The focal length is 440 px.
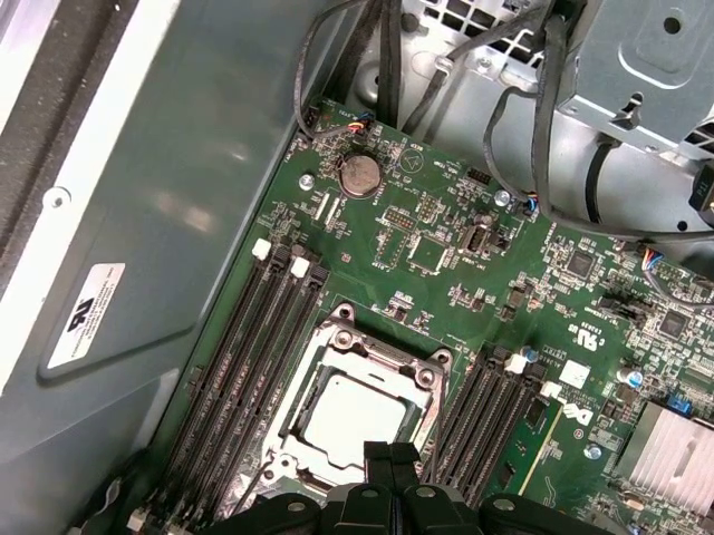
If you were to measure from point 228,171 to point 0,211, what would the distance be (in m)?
0.096

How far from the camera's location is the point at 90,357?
0.432ft

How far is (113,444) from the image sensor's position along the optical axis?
19.5cm

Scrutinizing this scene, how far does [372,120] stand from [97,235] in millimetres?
148

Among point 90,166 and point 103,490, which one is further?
point 103,490

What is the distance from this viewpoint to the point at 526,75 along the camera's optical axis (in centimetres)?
23.6

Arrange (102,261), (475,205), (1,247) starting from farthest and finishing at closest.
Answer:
(475,205) → (102,261) → (1,247)

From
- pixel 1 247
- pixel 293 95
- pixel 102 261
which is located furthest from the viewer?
pixel 293 95

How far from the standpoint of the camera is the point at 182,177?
134 millimetres

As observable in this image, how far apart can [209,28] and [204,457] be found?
20.2 centimetres

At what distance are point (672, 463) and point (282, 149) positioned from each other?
9.89 inches

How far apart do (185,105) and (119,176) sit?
1.09 inches

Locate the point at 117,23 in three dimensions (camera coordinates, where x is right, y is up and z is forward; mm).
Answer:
(-43, 45, 79)

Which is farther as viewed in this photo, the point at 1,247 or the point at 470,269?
the point at 470,269

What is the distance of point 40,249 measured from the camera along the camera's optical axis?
0.260 feet

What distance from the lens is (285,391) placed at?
0.228m

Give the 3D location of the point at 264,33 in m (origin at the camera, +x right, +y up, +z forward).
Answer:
(-0.030, 0.078, 0.142)

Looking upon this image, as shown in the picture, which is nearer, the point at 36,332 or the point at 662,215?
the point at 36,332

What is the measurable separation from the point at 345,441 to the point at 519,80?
0.699 feet

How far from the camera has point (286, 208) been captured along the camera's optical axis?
0.227 meters

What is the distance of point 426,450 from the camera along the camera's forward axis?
227mm

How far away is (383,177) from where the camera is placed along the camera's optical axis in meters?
0.226

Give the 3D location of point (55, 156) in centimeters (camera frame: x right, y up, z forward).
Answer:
(-5.4, 2.1, 7.9)
